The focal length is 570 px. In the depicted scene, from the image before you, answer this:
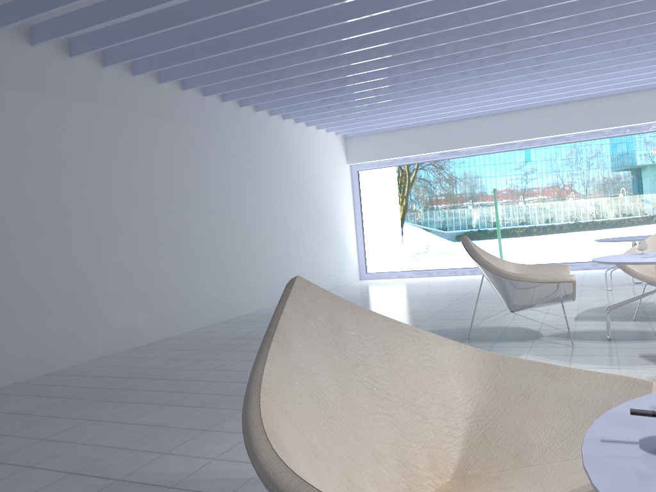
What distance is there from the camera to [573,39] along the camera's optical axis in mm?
5254

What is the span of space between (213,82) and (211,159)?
873 mm

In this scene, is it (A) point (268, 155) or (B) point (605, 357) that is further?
(A) point (268, 155)

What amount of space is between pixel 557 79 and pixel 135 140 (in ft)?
16.4

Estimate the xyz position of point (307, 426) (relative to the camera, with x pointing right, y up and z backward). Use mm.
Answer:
(-42, -367, -1157)

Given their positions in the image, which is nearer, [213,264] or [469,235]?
[213,264]

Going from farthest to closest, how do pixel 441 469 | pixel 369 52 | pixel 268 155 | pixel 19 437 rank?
pixel 268 155, pixel 369 52, pixel 19 437, pixel 441 469

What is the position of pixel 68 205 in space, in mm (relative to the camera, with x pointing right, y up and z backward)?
(-2049, 322, -4493)

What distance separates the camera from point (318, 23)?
4.41 m

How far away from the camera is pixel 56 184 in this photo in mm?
4400

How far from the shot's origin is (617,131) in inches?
317

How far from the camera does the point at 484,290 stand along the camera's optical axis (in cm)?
695

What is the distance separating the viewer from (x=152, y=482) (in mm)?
2091

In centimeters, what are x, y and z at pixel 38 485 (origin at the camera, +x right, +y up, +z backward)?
(-110, -91, -215)

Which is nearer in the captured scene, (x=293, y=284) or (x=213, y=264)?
(x=293, y=284)

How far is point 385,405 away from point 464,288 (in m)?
6.18

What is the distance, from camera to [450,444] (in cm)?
139

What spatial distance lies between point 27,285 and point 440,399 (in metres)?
3.64

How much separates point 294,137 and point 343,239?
6.82 ft

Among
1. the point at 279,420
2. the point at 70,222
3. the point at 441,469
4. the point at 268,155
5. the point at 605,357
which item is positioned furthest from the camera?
the point at 268,155

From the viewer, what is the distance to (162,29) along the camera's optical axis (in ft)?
13.7

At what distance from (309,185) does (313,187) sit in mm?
127

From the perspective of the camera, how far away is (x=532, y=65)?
6.06 metres
